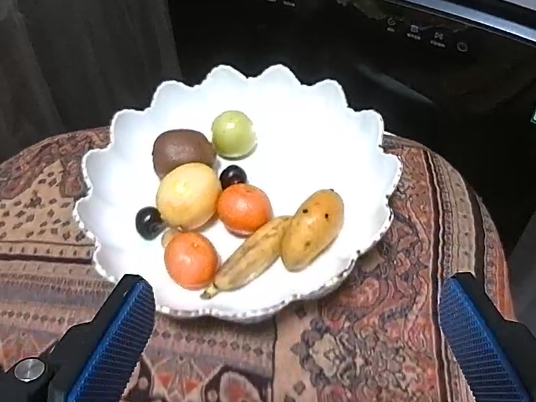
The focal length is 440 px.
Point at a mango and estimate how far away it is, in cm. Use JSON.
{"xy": [313, 229], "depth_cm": 34.5}
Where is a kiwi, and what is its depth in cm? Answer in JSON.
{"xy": [181, 150], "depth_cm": 41.1}
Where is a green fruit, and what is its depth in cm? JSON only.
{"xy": [233, 134], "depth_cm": 44.4}
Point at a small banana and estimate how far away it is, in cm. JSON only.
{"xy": [250, 255], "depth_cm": 34.7}
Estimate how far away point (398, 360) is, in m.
0.31
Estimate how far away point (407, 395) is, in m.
0.29
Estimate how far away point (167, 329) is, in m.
0.34
